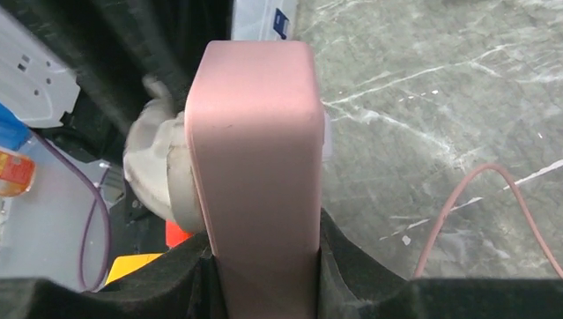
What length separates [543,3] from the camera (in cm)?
29.4

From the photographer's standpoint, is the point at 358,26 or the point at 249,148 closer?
the point at 249,148

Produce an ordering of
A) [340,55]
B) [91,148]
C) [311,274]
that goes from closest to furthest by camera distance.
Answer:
[311,274]
[340,55]
[91,148]

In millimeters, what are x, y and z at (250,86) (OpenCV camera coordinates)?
(-6, -15, 78)

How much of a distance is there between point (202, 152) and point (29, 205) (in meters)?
0.817

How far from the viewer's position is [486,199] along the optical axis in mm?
264

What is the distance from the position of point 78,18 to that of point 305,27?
15.05 inches

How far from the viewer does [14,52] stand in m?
0.350

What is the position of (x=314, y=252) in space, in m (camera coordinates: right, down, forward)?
(0.009, 0.024, 0.097)

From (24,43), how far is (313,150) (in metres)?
0.384

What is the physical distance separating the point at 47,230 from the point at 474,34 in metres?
0.690

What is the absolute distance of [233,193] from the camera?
0.271 feet

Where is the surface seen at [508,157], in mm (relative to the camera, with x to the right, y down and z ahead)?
(161, -2, 266)

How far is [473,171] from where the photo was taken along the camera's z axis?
0.897 feet

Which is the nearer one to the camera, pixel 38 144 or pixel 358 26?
pixel 358 26

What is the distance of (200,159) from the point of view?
77 millimetres

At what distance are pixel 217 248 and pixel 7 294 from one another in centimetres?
6.1

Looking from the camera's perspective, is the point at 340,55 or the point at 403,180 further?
the point at 340,55

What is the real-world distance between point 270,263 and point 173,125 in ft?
0.149

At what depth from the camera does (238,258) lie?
0.097 m

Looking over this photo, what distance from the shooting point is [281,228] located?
3.54 inches

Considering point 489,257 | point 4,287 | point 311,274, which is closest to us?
point 4,287

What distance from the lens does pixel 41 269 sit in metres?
0.610
